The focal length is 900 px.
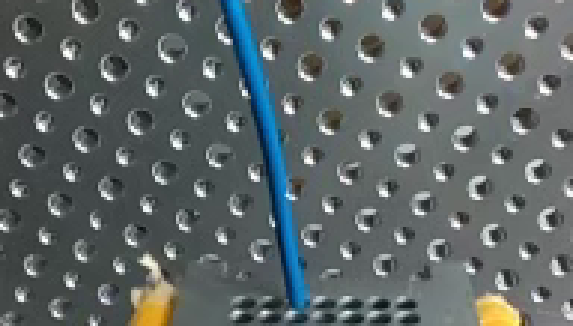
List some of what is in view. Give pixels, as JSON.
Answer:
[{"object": "blue cable", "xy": [252, 61]}]

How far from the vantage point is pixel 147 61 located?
0.289 metres

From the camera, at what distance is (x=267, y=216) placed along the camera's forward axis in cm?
31.3

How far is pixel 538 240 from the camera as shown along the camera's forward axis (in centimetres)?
31.3

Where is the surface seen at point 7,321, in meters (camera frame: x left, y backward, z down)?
(0.105, -0.342, 0.060)

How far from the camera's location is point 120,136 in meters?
0.302

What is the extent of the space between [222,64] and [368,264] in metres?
0.090

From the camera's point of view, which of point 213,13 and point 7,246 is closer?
point 213,13

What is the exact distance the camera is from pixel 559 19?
0.906 ft

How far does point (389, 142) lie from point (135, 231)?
9.7 centimetres

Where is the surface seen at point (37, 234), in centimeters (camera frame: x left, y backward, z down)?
(8.8, -32.1, 2.5)

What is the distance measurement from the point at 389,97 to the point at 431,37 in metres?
0.025

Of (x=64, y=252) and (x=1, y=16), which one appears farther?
(x=64, y=252)

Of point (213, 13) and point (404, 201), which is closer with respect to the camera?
point (213, 13)

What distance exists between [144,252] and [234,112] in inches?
2.57

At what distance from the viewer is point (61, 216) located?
318mm

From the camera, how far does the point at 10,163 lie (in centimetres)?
30.8

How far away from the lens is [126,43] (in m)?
0.286
